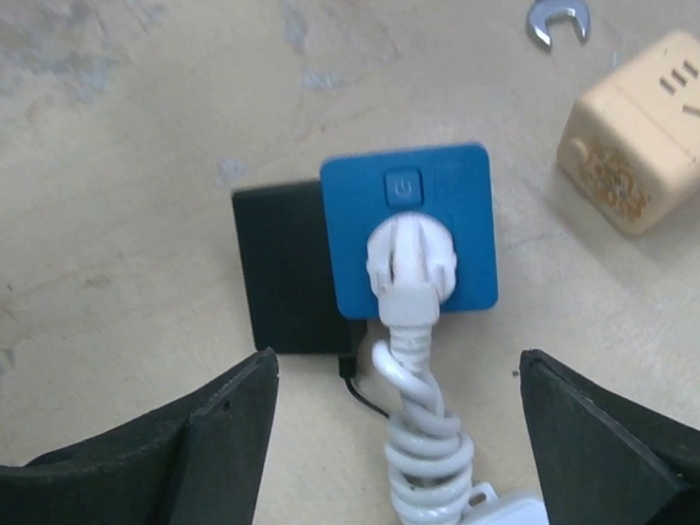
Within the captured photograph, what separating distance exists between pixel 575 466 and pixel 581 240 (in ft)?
0.549

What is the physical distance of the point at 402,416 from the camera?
19.2 centimetres

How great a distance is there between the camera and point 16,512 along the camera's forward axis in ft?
0.174

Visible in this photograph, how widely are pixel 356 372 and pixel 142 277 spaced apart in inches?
4.80

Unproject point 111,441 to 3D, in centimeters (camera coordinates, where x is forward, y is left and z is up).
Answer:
(8.7, 3.7, -2.8)

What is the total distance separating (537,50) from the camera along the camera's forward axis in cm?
27.7

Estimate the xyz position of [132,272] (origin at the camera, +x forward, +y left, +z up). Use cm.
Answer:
(28.3, 11.0, -0.5)

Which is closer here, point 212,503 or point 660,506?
point 660,506

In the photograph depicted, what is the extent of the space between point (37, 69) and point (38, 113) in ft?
0.103

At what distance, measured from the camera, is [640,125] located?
0.639 feet

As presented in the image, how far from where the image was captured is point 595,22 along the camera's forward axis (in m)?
0.276

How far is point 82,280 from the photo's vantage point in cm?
28.7

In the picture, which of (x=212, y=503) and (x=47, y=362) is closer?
(x=212, y=503)

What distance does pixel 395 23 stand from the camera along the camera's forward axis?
299 millimetres

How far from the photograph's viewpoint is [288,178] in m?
0.283

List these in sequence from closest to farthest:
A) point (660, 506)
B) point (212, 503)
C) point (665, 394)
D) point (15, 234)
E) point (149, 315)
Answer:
point (660, 506), point (212, 503), point (665, 394), point (149, 315), point (15, 234)

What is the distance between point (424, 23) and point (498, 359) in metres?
0.190

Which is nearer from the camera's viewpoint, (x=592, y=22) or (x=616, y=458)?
(x=616, y=458)

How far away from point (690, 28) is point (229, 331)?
287mm

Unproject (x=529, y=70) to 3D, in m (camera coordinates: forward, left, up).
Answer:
(0.275, -0.096, 0.103)

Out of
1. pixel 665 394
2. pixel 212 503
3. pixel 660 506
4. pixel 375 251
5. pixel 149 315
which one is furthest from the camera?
pixel 149 315

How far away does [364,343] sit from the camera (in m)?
0.248

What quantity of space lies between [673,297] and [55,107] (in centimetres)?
34.8
